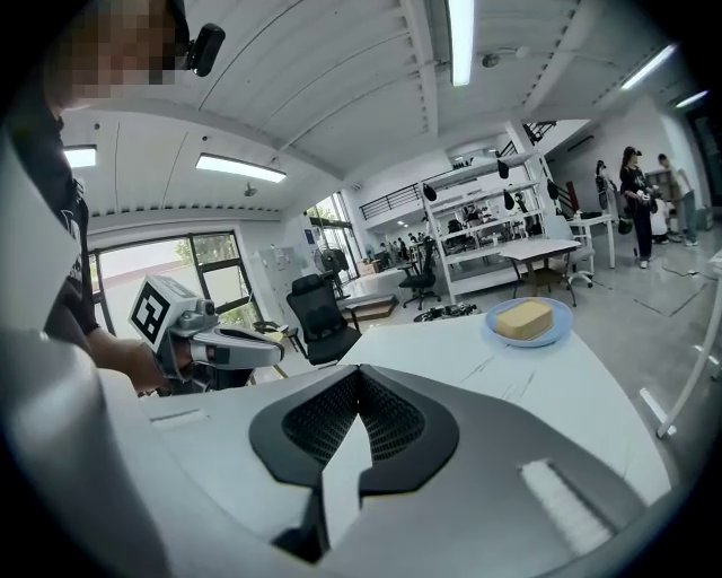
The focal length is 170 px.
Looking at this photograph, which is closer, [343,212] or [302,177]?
[302,177]

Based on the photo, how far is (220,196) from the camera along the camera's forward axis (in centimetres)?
224.3

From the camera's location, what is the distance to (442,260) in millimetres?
2331

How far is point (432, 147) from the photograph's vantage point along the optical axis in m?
2.595

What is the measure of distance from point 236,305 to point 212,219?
1725mm

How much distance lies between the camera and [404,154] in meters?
2.741

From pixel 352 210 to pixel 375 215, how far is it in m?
0.897

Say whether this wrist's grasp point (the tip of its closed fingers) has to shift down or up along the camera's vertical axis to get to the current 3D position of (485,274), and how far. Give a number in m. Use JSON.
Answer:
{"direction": "up", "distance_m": 0.193}

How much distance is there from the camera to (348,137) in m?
2.110

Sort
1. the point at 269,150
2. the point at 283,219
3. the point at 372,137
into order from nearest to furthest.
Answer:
1. the point at 269,150
2. the point at 372,137
3. the point at 283,219

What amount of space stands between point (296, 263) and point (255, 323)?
1660 millimetres

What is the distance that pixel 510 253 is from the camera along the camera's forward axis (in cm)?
152.1

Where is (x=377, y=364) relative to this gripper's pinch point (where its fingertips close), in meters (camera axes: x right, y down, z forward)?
(0.055, 0.198, 0.391)

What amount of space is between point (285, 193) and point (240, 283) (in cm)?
212.7

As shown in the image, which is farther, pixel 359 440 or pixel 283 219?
pixel 283 219

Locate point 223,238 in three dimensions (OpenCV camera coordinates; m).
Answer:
(-2.857, -0.918, 2.914)

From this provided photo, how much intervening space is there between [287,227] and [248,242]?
128.9 centimetres

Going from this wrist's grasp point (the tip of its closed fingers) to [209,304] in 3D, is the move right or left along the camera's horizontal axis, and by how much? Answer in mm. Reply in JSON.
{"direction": "left", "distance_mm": 201}

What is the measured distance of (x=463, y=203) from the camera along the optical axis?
220.9cm

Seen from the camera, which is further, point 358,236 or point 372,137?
point 358,236

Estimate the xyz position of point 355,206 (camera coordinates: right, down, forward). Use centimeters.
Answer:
(-20.3, -263.2, 553.0)

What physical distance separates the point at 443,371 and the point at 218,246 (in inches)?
158.53

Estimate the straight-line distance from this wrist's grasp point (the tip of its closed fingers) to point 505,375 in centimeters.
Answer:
37.7

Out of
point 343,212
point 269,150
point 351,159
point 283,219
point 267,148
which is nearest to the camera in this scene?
point 267,148

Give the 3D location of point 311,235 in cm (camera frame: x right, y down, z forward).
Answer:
(-153.3, -146.6, 502.2)

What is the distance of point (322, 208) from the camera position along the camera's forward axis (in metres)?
5.029

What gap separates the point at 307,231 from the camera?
4.869 metres
